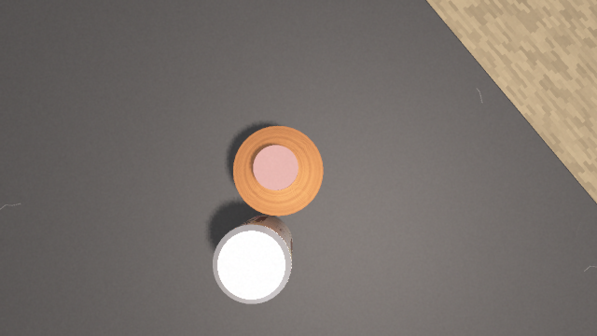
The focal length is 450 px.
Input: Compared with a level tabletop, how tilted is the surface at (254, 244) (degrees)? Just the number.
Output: 0
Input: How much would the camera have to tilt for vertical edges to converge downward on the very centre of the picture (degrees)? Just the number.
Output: 3
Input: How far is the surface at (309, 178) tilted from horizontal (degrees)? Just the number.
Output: 53
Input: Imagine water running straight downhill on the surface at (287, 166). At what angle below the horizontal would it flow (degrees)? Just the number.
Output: 0
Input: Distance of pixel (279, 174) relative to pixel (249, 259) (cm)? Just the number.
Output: 6
